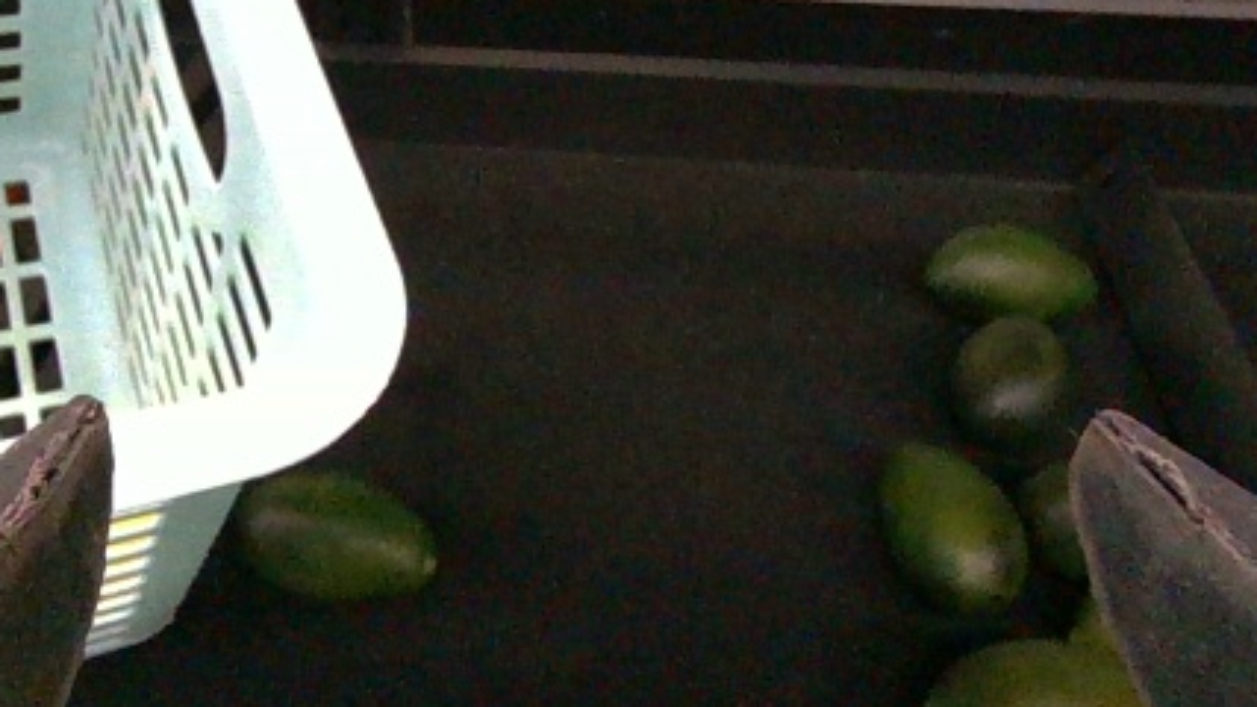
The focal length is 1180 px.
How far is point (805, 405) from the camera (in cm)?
64.7
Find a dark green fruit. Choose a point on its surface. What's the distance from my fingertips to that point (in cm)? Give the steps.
Where the fingertips would meet: at (587, 448), depth ~ 10.0 cm
Dark green fruit: at (328, 537), depth ~ 53.3 cm
Forward = object depth - fingertip depth = 53.3 - 10.0 = 43.3 cm
Right of the fingertips ~ -8.4 cm
Down from the fingertips ~ 13.8 cm
Total distance = sqrt(forward**2 + right**2 + down**2) = sqrt(43.3**2 + (-8.4)**2 + 13.8**2) = 46.2 cm
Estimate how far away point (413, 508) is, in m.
0.588
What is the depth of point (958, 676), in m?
0.469
